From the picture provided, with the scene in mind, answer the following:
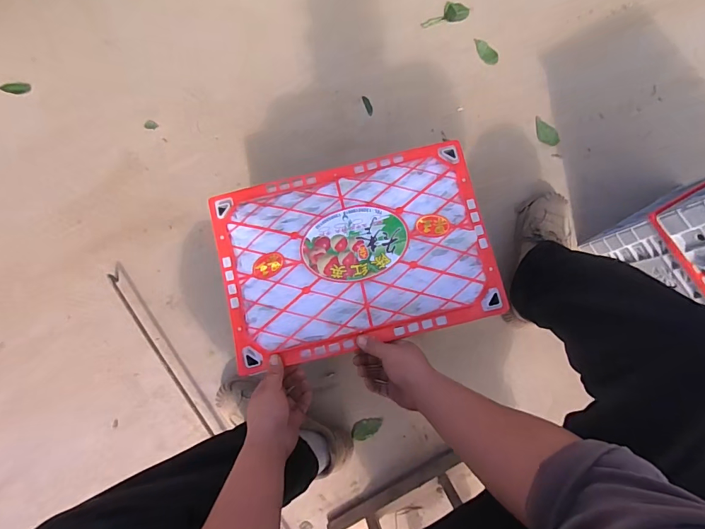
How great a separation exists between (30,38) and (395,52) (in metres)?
0.871

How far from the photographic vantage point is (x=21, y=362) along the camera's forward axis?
835 mm

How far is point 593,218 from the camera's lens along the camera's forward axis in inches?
33.77

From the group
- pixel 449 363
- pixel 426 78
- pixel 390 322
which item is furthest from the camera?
pixel 426 78

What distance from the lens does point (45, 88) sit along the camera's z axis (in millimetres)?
945

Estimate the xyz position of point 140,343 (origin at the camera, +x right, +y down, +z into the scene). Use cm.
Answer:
(-43.1, 16.0, 81.6)

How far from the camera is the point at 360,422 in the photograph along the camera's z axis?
2.613 feet

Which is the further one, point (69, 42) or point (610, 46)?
point (69, 42)

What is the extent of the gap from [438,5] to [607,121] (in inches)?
17.78

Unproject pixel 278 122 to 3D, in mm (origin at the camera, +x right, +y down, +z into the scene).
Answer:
(-158, -305, 865)

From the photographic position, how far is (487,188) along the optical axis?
86.7cm

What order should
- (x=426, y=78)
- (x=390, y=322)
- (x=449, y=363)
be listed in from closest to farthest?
(x=390, y=322)
(x=449, y=363)
(x=426, y=78)

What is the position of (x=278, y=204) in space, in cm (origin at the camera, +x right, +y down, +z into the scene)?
(-11.6, -9.3, 62.7)

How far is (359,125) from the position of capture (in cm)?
87.8

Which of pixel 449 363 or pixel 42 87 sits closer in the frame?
pixel 449 363

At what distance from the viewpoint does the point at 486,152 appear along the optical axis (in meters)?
0.871

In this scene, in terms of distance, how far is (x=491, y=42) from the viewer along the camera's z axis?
89.4 centimetres

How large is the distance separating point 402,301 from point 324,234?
154 millimetres

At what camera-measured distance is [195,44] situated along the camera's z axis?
973mm

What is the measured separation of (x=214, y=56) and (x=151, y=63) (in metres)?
0.147

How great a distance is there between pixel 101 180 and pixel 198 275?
0.993 feet

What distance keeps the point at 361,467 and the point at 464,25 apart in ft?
3.172
